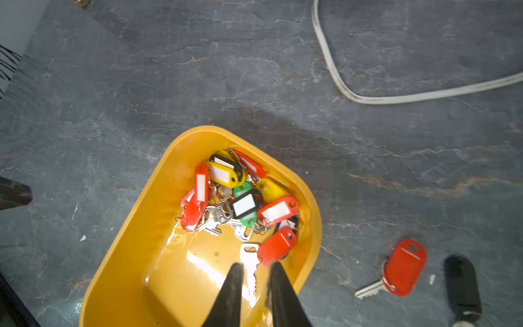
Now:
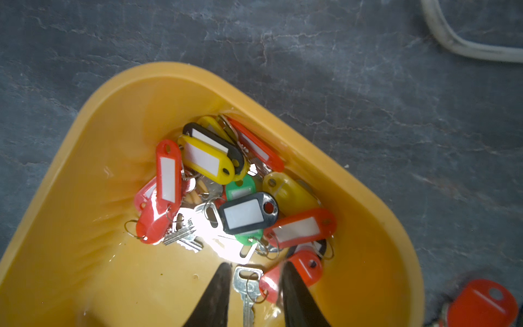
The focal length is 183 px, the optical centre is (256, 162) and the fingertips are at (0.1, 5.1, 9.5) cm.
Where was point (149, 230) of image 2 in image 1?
[189, 221]
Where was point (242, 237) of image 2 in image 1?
[244, 221]
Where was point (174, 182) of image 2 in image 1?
[204, 189]
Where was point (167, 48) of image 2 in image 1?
[201, 117]
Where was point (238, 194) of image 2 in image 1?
[241, 194]
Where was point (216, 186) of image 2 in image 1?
[228, 190]
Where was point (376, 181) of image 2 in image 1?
[326, 180]
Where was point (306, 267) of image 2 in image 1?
[286, 239]
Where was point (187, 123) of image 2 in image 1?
[212, 154]
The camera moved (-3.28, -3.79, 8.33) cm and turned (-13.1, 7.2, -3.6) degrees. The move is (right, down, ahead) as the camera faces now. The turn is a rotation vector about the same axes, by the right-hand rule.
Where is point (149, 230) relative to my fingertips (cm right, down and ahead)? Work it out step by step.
Same point in image 1: (189, 221)
Lens distortion: small
With the camera's turn undone = (189, 221) rotated by (13.1, -7.2, 3.6) degrees = (163, 174)
Disparity in y = 174 - 230 = -56 px
Pixels from centre = 174 - 162 = 12 px
Depth = (focal length · move down - pixels from centre · move ahead) / disparity = (183 · (-3.79) - 12 · 8.33) / (-56) = (-693.57 - 99.96) / (-56) = -793.53 / (-56) = 14.2 cm
Right of the camera ≈ -8.3 cm
Down from the camera ≈ 4.9 cm
Offset = (right, down, depth) - fingertips = (-8.3, 4.9, 14.2) - (0.1, 5.1, 9.5) = (-8.4, -0.2, 4.7) cm
Would closing now pinch that exact spot? no
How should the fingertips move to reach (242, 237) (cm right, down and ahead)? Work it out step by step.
Same point in image 1: (244, 221)
Lens distortion: small
With the camera's turn undone = (244, 221) rotated by (13.1, -7.2, 3.6) degrees = (219, 176)
Disparity in y = 176 - 237 = -61 px
Pixels from centre = 176 - 162 = 14 px
Depth = (focal length · move down - pixels from centre · move ahead) / disparity = (183 · (-3.79) - 14 · 8.33) / (-61) = (-693.57 - 116.62) / (-61) = -810.19 / (-61) = 13.3 cm
Right of the camera ≈ -1.0 cm
Down from the camera ≈ 5.1 cm
Offset = (right, down, depth) - fingertips = (-1.0, 5.1, 13.3) - (0.1, 5.1, 9.5) = (-1.1, 0.0, 3.8) cm
Would closing now pinch that exact spot? no
